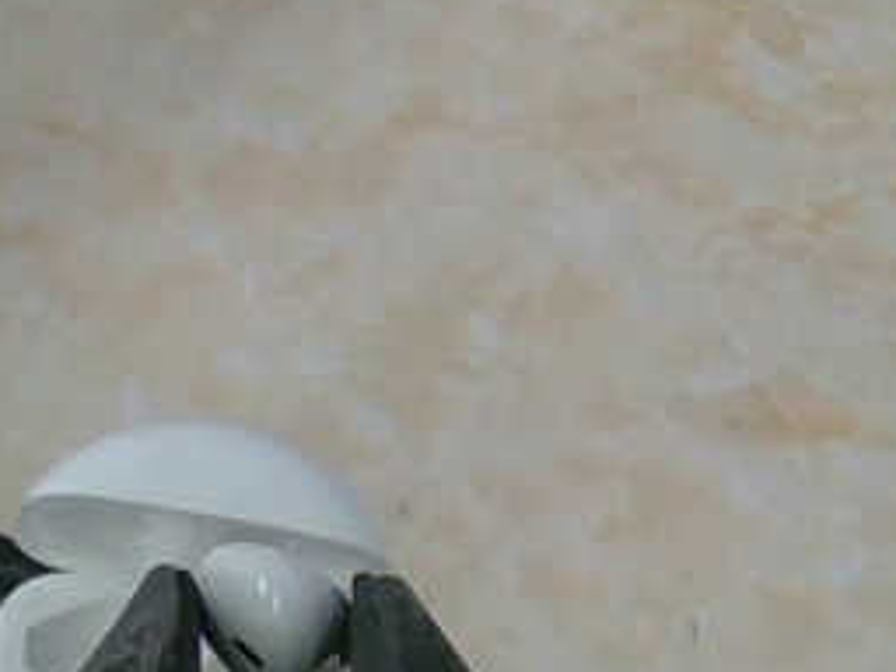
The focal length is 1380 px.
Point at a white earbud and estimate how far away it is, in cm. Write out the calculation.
Position in the image: (278, 621)
Endpoints: (219, 547), (317, 670)
Size in pixels = sqrt((317 - 219)^2 + (670 - 547)^2) = 157 px
True size ≈ 1.7 cm
Depth = focal length * true size / size in pixels = 1380 * 1.7 / 157 = 14.9 cm
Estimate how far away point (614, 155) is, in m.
0.563
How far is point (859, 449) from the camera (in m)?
0.488
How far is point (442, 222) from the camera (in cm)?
55.1
